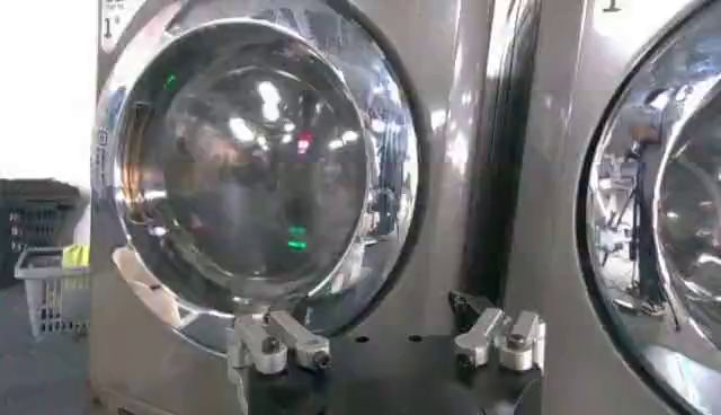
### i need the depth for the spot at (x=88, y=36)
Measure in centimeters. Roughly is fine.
about 143 centimeters

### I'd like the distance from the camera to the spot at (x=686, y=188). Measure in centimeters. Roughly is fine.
about 41 centimeters

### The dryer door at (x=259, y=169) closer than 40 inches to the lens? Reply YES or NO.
YES

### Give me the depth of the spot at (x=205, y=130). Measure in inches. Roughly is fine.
about 24 inches

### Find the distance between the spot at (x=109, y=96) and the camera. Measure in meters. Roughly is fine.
about 0.59 meters

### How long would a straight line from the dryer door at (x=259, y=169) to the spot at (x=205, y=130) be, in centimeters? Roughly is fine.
about 11 centimeters

